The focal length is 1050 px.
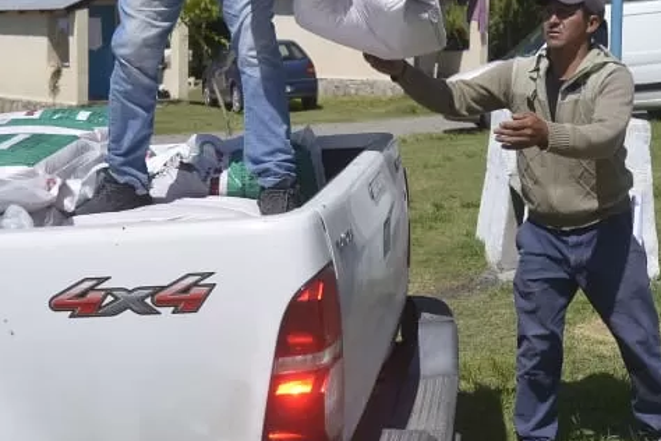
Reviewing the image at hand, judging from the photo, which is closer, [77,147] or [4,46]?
[77,147]

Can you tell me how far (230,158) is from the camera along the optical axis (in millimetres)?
3851

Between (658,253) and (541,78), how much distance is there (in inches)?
154

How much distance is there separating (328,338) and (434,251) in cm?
608

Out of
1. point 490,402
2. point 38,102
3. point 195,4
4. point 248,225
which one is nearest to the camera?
point 248,225

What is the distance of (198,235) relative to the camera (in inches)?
89.3

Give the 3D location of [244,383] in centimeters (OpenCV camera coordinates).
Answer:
(-18, 34, 230)

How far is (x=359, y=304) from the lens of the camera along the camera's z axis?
270 cm

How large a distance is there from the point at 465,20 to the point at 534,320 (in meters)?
23.0

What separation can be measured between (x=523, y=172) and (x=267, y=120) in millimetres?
1210

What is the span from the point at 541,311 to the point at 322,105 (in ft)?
71.5

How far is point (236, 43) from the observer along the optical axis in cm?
343

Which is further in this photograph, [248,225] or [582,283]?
[582,283]

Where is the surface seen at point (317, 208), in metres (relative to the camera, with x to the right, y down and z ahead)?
(-0.03, -0.03, 2.42)

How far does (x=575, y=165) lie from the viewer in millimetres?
3912

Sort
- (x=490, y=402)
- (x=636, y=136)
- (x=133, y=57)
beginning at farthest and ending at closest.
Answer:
(x=636, y=136) → (x=490, y=402) → (x=133, y=57)

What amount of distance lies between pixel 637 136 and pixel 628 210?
2501 millimetres

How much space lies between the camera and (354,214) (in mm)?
2752

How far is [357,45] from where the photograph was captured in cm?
340

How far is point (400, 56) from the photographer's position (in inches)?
136

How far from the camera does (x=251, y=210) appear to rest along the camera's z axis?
325cm

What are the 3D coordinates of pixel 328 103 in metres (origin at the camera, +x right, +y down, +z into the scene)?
(-0.04, -2.88, 25.77)

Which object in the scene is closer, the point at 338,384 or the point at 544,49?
the point at 338,384
